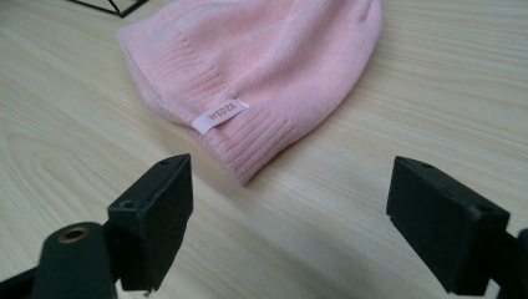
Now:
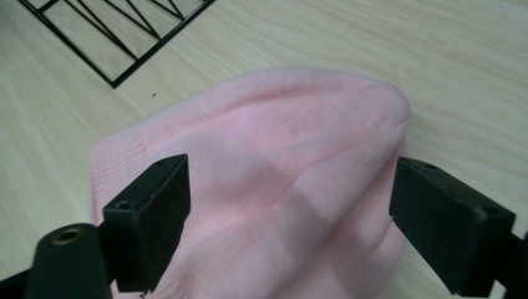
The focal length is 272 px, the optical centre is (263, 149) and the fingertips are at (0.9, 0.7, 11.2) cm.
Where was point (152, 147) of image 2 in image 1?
[172, 17]
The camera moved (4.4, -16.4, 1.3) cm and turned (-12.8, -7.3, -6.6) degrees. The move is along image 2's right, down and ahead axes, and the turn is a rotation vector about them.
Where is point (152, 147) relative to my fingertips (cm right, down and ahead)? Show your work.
Match in image 1: (172, 17)
Lens distortion: small
Corrected for the turn = (172, 17) rotated by (12.8, 7.3, 6.6) degrees = (220, -72)
Shift in y = -72 - 147 = -219 px
Pixels from centre = -72 - 149 = -221 px
Depth = (focal length × move down - pixels from centre × move ahead) / shift = (272 × (-16.4) - (-221) × 1.3) / (-219) = (-4460.8 - (-287.3)) / (-219) = -4173.5 / (-219) = 19.1 cm
Right of the camera = (x - centre x) × depth / focal length = (152 - 263) × 19.1 / 272 = -7.8 cm
Down from the camera = (y - centre y) × depth / focal length = (147 - 149) × 19.1 / 272 = -0.1 cm
From the fingertips = (right, down, depth) - fingertips = (-7.8, -0.1, 19.1) - (0.9, 0.7, 11.2) = (-8.7, -0.8, 7.9) cm
Between the fingers? no
